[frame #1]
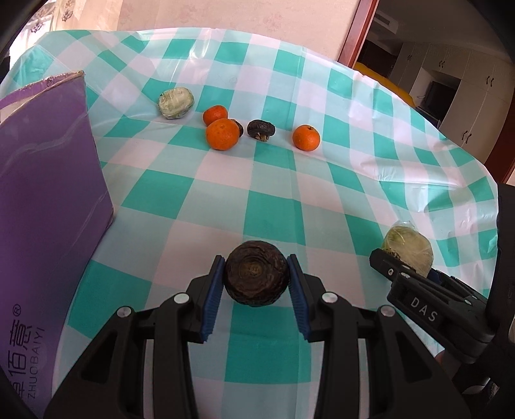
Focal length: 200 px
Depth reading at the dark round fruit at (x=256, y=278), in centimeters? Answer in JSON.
{"value_cm": 10.3}

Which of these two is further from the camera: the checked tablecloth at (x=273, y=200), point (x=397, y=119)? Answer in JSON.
{"value": "point (x=397, y=119)"}

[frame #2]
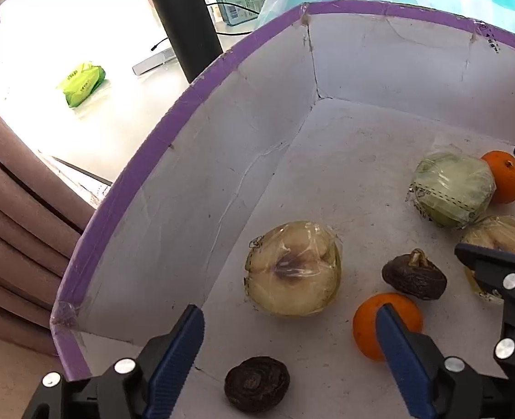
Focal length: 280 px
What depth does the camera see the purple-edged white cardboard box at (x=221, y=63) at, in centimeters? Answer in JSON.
{"value_cm": 17.3}

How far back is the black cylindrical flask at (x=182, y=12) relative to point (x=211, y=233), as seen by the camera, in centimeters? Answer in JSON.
{"value_cm": 8.9}

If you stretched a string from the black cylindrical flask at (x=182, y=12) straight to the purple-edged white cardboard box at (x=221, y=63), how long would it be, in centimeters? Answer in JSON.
{"value_cm": 21.1}

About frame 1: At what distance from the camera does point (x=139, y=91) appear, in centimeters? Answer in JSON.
{"value_cm": 24.3}

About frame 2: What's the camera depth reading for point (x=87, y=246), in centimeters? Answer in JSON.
{"value_cm": 11.6}

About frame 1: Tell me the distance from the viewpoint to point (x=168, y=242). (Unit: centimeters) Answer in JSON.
{"value_cm": 14.0}

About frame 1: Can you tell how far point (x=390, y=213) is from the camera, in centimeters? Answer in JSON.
{"value_cm": 24.9}

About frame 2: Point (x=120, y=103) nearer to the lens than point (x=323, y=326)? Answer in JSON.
{"value": false}

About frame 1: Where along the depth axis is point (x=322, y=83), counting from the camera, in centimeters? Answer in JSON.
{"value_cm": 31.2}

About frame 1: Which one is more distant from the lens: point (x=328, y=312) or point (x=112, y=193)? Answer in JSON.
{"value": "point (x=112, y=193)"}

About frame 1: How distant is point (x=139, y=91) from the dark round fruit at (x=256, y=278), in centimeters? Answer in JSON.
{"value_cm": 33.6}

